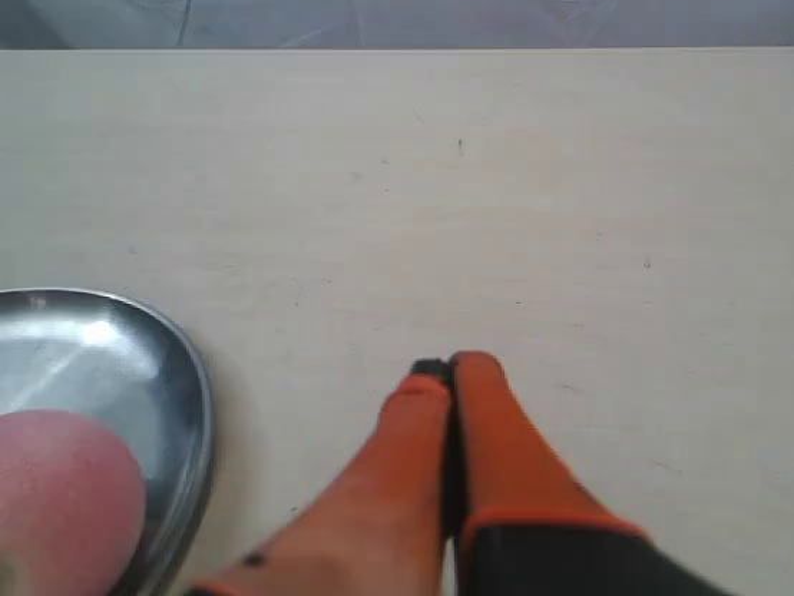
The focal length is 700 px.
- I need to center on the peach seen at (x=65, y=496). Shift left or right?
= left
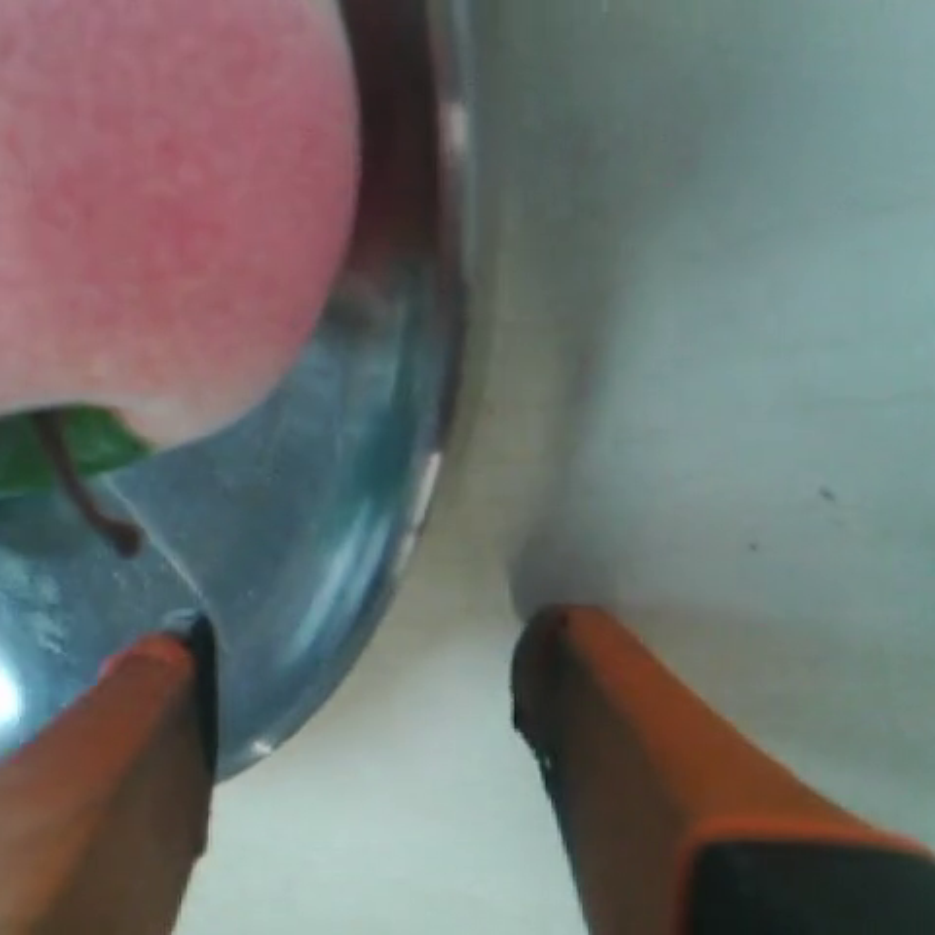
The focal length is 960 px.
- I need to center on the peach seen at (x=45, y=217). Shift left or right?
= left
